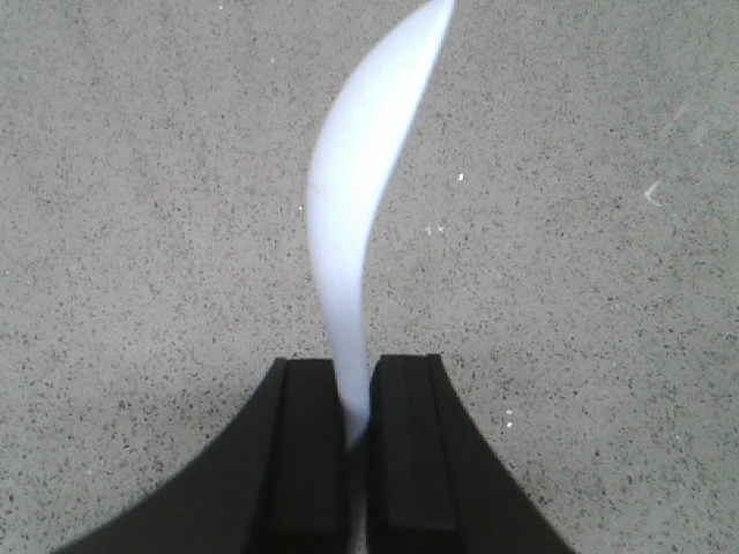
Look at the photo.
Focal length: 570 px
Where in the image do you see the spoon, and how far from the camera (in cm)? (x=359, y=231), 10 centimetres
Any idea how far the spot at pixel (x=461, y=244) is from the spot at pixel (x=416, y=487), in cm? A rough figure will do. About 31 centimetres
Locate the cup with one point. No cup visible
